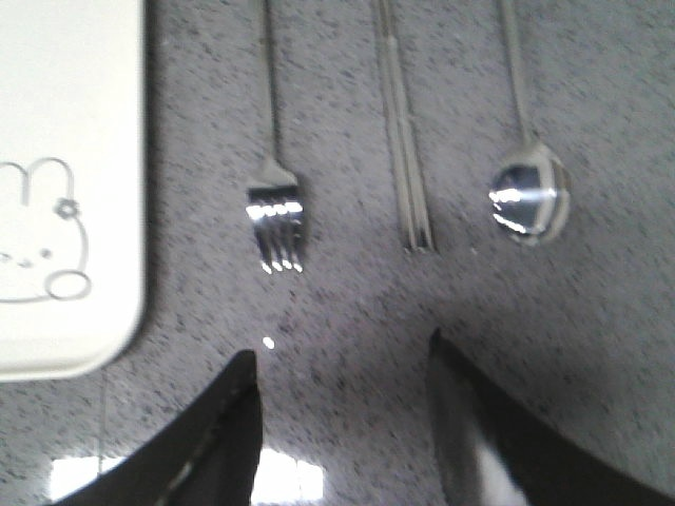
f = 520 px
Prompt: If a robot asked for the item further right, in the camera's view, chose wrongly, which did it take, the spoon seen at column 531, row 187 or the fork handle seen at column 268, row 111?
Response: the fork handle

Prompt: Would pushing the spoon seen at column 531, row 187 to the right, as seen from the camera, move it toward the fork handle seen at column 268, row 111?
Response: no

